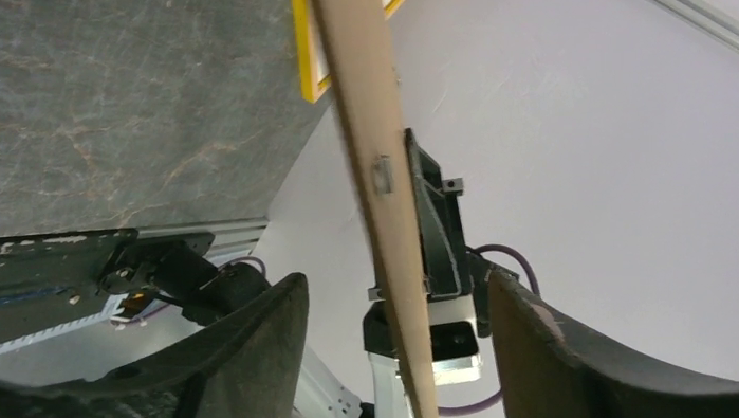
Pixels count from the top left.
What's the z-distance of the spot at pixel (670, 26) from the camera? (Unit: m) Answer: 0.78 meters
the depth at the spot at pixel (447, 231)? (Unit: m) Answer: 0.34 meters
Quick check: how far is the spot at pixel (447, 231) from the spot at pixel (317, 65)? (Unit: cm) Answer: 41 centimeters
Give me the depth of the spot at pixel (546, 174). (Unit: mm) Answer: 824 millimeters
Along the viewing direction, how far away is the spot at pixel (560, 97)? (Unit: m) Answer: 0.82 meters
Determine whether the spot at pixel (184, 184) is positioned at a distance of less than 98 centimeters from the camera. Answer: yes
